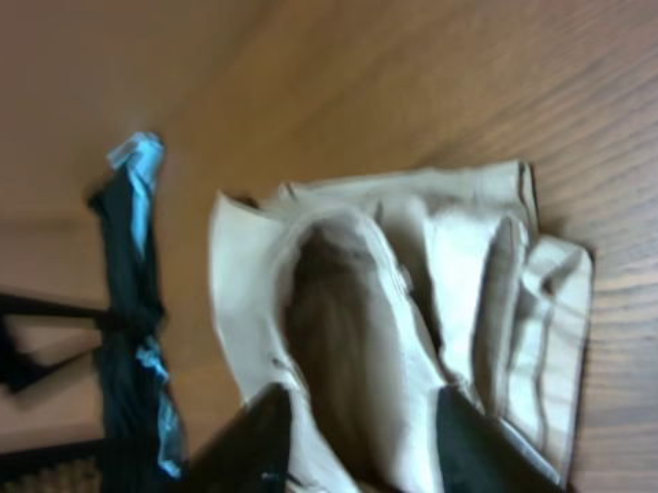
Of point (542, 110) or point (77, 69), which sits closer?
point (542, 110)

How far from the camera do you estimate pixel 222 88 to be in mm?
579

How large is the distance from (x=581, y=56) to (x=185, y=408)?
1.946 ft

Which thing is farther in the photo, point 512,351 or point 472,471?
point 512,351

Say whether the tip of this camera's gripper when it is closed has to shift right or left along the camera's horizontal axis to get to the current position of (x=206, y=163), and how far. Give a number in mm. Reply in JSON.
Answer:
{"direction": "left", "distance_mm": 167}

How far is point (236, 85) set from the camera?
55.6 centimetres

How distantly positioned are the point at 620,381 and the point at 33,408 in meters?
1.00

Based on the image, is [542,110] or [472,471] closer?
[472,471]

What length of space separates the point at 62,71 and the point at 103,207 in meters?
0.31

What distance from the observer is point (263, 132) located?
1.653 feet

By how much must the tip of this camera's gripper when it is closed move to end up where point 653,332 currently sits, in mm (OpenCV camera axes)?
(165, 11, 127)

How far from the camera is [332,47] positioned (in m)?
0.42

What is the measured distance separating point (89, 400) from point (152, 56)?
70.9cm

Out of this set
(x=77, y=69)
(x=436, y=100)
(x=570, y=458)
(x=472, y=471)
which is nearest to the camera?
(x=472, y=471)

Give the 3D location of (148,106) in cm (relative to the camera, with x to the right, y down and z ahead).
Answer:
(-26.2, -20.6, 66.9)

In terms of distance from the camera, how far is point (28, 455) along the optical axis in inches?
6.60

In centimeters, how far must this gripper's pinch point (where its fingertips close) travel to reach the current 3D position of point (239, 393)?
45.3

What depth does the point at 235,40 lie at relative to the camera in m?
0.56

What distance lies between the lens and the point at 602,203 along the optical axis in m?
0.24

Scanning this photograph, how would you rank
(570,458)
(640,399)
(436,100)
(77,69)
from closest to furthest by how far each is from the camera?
(640,399) → (570,458) → (436,100) → (77,69)

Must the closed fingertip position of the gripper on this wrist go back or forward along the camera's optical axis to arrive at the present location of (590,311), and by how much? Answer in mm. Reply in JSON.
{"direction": "forward", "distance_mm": 151}

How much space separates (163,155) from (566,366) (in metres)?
0.64

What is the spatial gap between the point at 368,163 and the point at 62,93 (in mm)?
458

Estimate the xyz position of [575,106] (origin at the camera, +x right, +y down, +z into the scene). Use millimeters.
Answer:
(149, -85, 257)

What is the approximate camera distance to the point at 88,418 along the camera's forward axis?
92.9 cm

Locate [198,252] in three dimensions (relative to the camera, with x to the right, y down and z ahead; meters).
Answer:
(-0.172, 0.008, 0.605)

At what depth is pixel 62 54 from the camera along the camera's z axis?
529 millimetres
